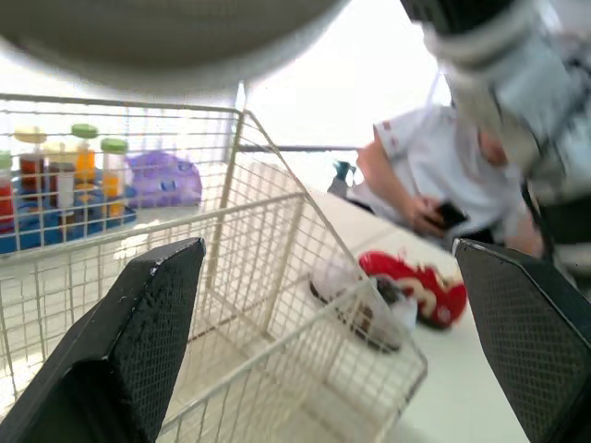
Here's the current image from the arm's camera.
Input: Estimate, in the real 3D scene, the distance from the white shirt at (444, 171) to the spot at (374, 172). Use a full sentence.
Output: A string stretched from the white shirt at (444, 171) to the spot at (374, 172) would measure 18.6 centimetres.
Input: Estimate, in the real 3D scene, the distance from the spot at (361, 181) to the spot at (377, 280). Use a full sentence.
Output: A string stretched from the spot at (361, 181) to the spot at (377, 280) would measure 65.9 centimetres.
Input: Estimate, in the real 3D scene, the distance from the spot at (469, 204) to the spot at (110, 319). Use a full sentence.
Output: A string stretched from the spot at (469, 204) to the spot at (110, 319) would measure 104.5 centimetres.
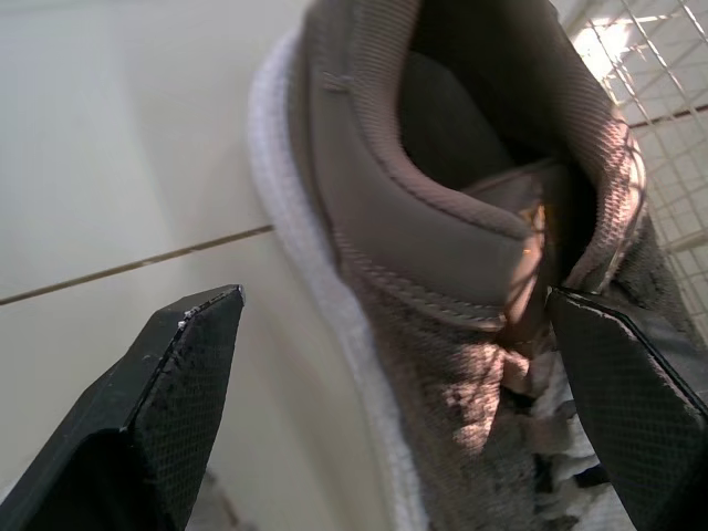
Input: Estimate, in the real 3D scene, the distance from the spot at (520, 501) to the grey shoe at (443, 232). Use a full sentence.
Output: A string stretched from the spot at (520, 501) to the grey shoe at (443, 232) would measure 6.3 centimetres.
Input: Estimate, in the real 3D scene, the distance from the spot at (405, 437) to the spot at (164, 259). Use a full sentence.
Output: A string stretched from the spot at (405, 437) to the spot at (164, 259) would measure 10.8 centimetres.
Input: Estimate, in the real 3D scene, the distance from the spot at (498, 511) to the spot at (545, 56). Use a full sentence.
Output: A string stretched from the spot at (498, 511) to the spot at (545, 56) would measure 10.2 centimetres.
